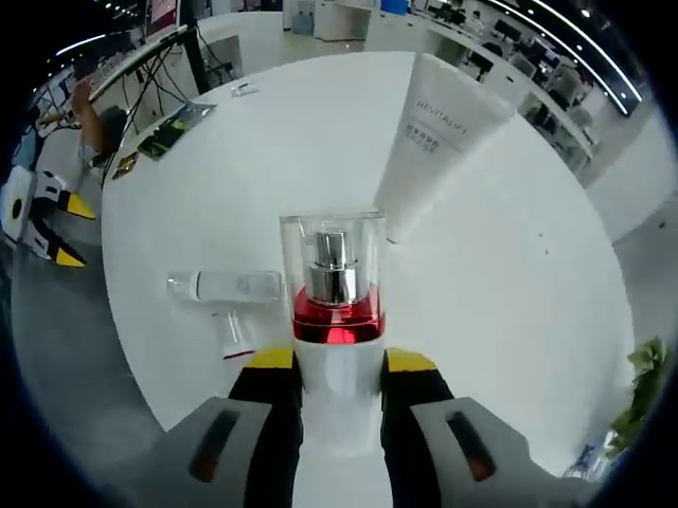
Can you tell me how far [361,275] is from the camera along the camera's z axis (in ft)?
0.271

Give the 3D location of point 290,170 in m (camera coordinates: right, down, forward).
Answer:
(-0.064, -0.100, 0.267)

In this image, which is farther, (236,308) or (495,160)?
(495,160)

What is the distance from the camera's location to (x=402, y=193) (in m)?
0.150

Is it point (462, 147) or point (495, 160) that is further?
point (495, 160)

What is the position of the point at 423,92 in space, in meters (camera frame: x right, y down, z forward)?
(0.044, -0.085, 0.093)

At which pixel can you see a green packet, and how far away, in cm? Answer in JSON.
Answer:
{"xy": [170, 127], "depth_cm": 29.3}

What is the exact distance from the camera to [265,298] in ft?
0.597

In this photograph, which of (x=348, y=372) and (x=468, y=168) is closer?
(x=348, y=372)

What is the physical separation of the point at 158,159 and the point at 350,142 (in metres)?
0.326

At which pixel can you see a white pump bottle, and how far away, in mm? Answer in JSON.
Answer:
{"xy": [334, 291], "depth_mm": 82}

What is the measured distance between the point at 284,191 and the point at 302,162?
5.1cm

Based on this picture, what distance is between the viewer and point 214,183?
0.823 ft

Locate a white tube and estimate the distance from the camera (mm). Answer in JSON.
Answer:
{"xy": [429, 138], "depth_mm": 108}

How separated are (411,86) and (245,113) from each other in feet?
1.092

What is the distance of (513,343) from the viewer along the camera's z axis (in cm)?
20.6

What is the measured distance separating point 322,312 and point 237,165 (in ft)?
0.868

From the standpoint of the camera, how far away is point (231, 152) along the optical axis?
274 mm

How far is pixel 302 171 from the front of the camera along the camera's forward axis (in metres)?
0.268

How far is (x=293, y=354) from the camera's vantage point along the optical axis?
93 mm

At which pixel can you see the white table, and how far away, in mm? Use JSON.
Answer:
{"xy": [509, 307], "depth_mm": 225}
